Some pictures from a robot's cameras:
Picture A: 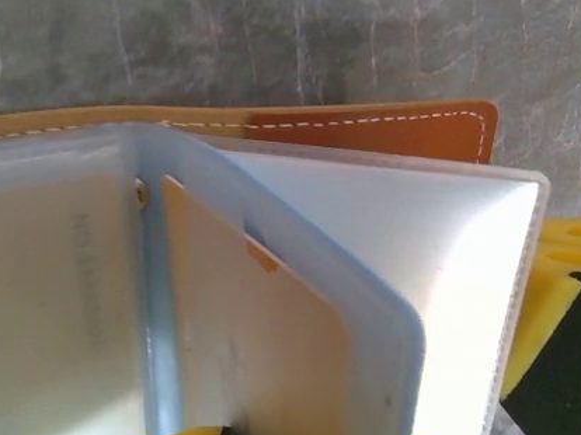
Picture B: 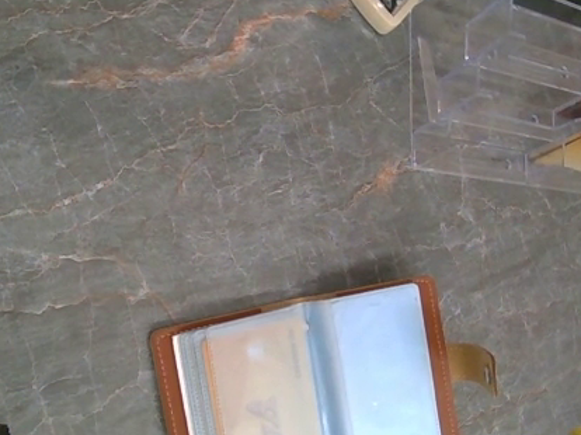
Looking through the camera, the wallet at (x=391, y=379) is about 11.5in away.
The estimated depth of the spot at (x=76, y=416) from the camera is 9.3in.
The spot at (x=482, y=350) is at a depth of 11.6in.
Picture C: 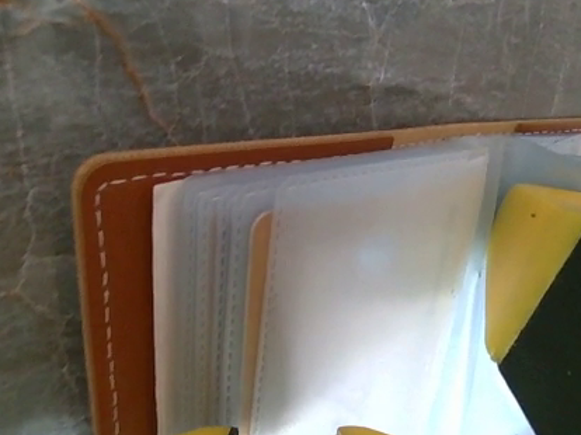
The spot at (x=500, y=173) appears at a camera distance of 4.7in.
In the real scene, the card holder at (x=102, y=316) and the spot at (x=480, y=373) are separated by 3.8in, point to point.
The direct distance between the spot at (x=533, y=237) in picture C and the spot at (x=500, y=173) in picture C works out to 0.7in.
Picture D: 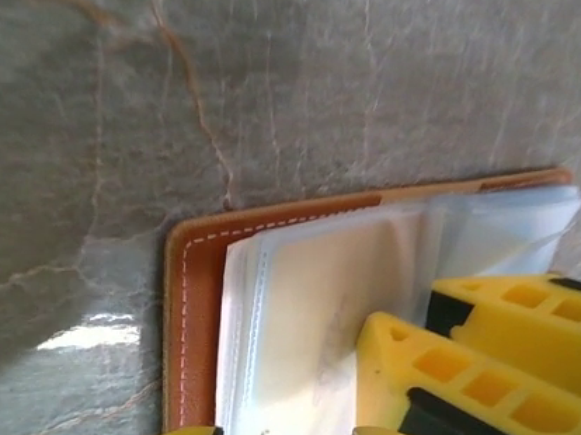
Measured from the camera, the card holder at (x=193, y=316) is 4.4in away.
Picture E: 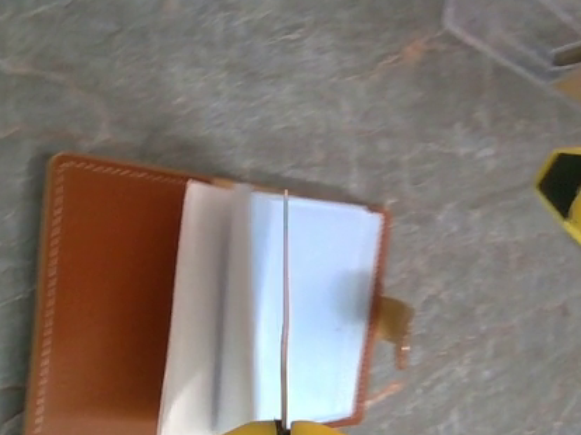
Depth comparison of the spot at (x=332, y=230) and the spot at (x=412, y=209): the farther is the spot at (x=412, y=209).
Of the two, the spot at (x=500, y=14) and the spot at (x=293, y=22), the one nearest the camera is the spot at (x=293, y=22).
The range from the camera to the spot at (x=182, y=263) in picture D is 4.2in.
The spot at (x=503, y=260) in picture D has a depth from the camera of 7.2in.
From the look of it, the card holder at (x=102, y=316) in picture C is 3.5in from the camera.
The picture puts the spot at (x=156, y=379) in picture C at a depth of 3.7in.
